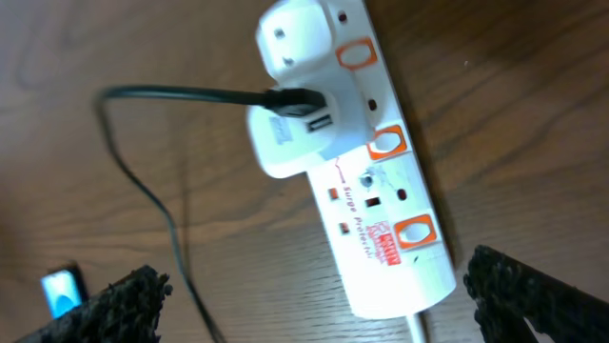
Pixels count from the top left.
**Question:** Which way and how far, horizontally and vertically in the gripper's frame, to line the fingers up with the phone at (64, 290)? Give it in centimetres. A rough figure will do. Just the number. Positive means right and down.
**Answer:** (-29, 21)

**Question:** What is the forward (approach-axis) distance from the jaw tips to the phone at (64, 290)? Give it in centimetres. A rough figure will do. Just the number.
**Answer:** 20

